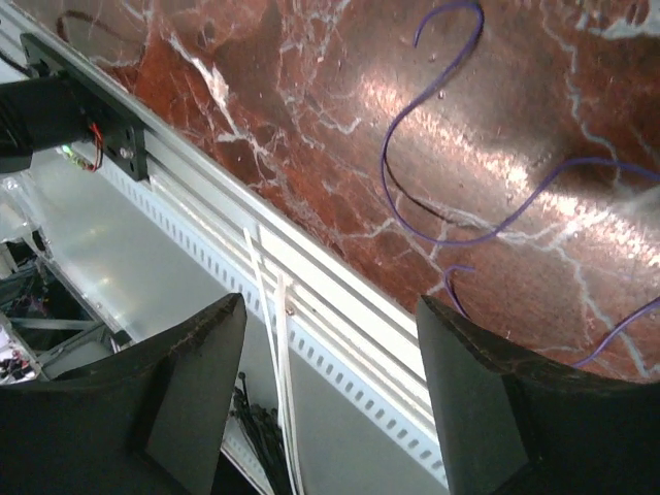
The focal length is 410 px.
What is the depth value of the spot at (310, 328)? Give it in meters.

Its depth is about 0.335 m.

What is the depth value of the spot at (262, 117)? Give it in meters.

Its depth is about 0.260 m.

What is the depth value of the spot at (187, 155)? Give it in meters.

Its depth is about 0.338 m.

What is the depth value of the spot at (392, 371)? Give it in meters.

Its depth is about 0.293 m.

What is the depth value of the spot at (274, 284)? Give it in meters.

Its depth is about 0.336 m.

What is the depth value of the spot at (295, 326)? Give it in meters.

Its depth is about 0.348 m.

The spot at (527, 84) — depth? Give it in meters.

It's about 0.157 m away.

